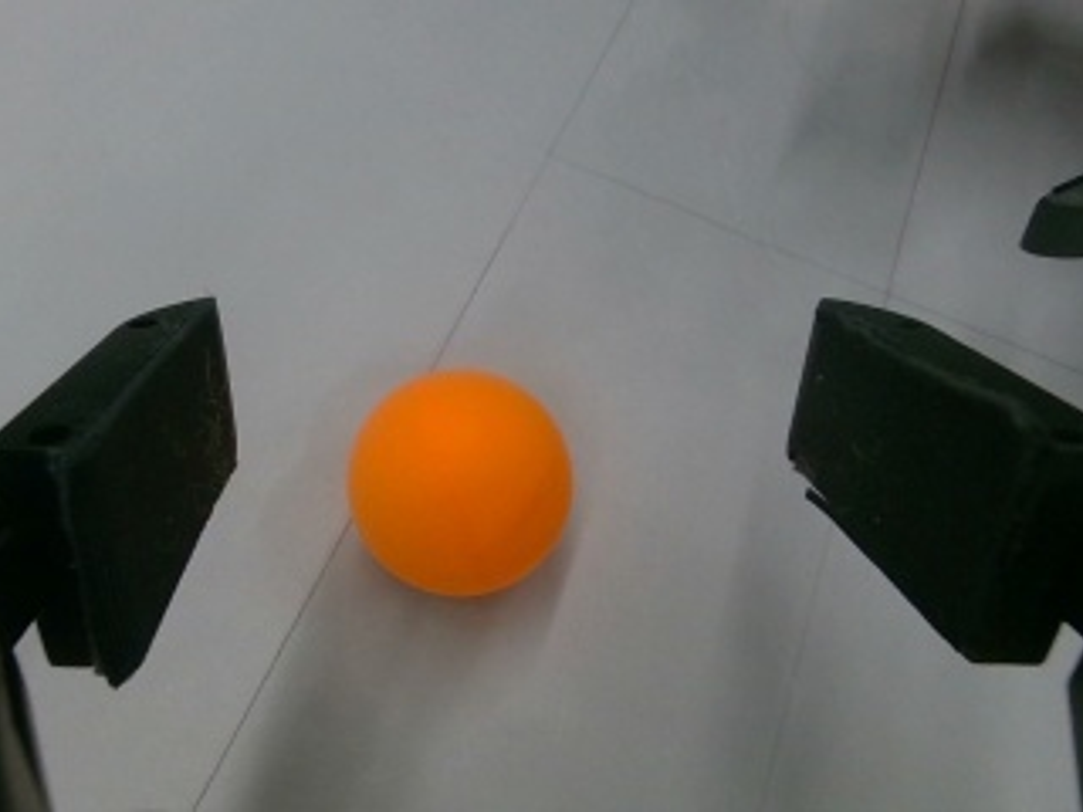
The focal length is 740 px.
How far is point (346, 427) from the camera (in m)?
0.157
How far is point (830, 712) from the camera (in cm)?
14.0
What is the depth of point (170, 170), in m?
0.182
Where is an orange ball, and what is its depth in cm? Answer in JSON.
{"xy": [461, 482], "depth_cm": 11.5}
